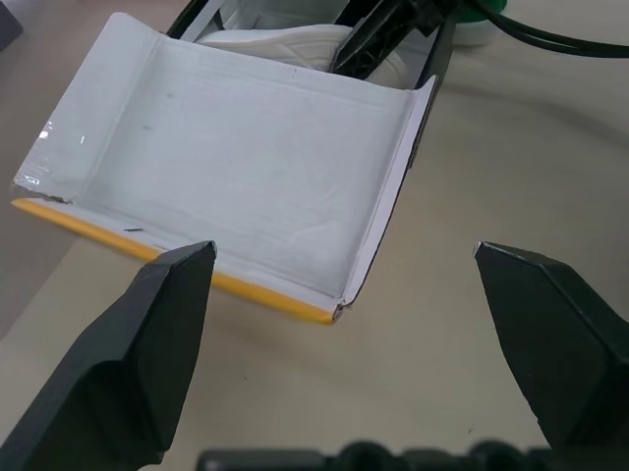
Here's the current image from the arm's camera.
Q1. What depth does the camera see the lid at (246, 177) at? No need to be exact.
A1. About 0.22 m from the camera.

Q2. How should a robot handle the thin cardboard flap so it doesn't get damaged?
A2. Grip it gently near an edge and move it slowly so it doesn't bend or tear.

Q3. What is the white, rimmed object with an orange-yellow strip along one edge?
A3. An open box lid

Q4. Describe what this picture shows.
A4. An open box with a white-lined lid and a white shoe inside sits on a pale surface, with a black gripper reaching into it and dark gripper jaws in the foreground.

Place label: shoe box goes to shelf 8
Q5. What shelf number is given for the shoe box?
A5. The shoe box goes to shelf 8.

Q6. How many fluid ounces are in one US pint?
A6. 16 fluid ounces

Q7. I'm trying to figure out if the point at (608, 315) or the point at (177, 208) is closer to the camera. Which?
A7. The point at (608, 315) is in front.

